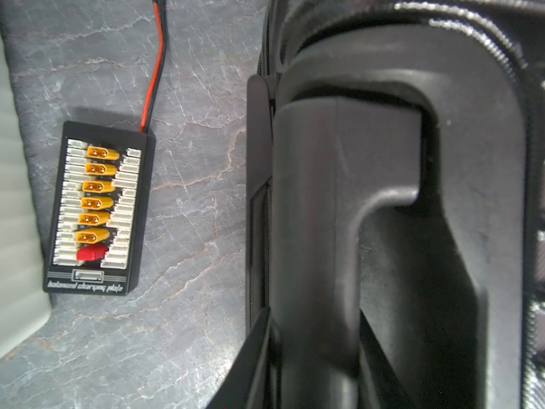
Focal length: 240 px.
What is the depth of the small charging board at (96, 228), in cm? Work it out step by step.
Real span ≈ 13.8 cm
Endpoints: (88, 293), (110, 128)
Span in pixels = √((110 − 88)² + (293 − 128)²) = 166 px
Distance = focal length × real span ÷ span in pixels = 240 × 13.8 ÷ 166 = 20.0 cm
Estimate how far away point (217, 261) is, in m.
0.252
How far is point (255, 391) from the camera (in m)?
0.064
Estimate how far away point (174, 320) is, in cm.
24.6
